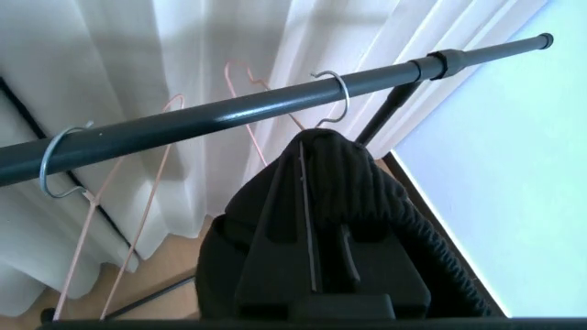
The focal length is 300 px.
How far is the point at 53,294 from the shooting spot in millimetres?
1089

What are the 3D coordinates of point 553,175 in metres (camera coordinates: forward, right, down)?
(1.115, 0.987, 0.044)

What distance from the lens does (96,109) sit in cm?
50.7

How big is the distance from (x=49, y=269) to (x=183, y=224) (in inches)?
16.19

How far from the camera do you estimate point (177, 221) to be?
110.7 cm

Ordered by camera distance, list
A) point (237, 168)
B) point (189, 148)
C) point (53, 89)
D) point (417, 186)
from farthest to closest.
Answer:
point (417, 186) → point (237, 168) → point (189, 148) → point (53, 89)

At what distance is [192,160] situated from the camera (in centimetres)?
80.0

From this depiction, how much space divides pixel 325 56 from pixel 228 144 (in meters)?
0.349

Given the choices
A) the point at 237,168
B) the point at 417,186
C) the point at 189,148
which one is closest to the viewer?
the point at 189,148

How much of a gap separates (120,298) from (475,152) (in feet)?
5.260

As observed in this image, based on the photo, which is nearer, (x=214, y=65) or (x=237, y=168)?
(x=214, y=65)

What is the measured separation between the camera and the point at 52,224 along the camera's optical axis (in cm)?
77.3

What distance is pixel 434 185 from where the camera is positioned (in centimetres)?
159.5

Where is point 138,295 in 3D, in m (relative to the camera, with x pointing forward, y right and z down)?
(1.162, -0.595, 0.514)

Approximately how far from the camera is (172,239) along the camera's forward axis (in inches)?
51.21

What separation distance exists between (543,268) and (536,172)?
42.2cm

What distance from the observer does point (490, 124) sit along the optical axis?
1.253 metres

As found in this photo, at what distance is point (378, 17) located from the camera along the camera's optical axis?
0.622 meters

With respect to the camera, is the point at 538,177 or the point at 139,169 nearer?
the point at 139,169

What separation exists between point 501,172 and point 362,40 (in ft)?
3.306

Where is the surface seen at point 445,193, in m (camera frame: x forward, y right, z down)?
(1.549, 0.801, 0.154)

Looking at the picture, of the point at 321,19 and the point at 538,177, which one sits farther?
the point at 538,177

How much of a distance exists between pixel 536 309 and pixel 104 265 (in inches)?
73.16
